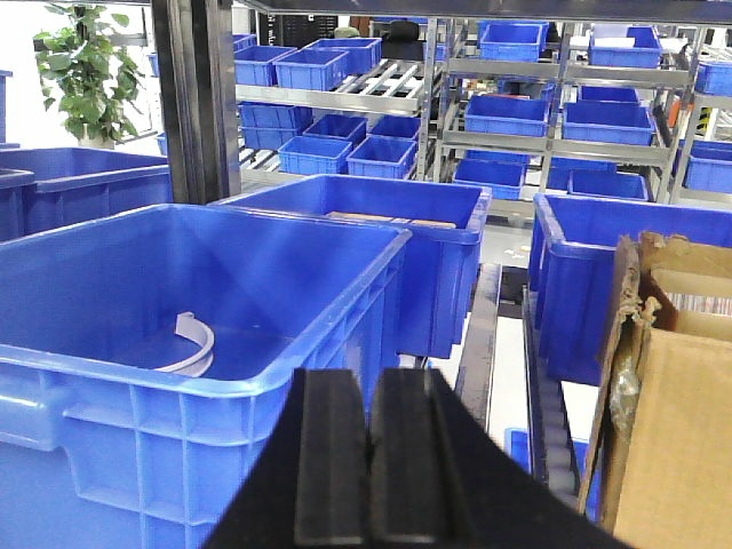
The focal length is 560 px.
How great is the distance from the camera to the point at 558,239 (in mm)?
664

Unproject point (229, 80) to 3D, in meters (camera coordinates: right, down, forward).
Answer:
(-0.244, -0.301, 0.955)

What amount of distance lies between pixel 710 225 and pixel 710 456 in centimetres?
68.3

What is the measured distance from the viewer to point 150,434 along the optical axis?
28.0cm

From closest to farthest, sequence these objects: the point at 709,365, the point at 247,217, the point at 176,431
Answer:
the point at 176,431 < the point at 709,365 < the point at 247,217

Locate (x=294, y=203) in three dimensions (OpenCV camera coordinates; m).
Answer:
(-0.135, -0.096, 0.965)

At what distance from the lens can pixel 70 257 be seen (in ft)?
1.758

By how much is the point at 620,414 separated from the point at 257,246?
0.449 metres

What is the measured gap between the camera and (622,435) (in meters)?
0.345

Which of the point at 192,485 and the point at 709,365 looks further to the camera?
the point at 709,365

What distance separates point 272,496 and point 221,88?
0.944 m

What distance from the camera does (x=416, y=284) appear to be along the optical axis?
679mm

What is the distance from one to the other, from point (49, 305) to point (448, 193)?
680 mm

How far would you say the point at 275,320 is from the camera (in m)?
0.690

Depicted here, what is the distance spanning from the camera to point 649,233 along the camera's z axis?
1.934ft

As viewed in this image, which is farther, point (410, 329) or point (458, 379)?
point (410, 329)

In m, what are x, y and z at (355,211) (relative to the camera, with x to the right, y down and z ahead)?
(-0.035, -0.090, 1.057)

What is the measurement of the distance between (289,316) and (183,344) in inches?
5.03

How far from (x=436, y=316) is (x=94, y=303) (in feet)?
1.236

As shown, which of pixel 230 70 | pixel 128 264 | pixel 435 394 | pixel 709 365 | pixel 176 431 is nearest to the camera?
pixel 435 394

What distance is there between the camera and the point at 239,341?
2.241 ft

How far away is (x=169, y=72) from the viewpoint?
90.3 cm
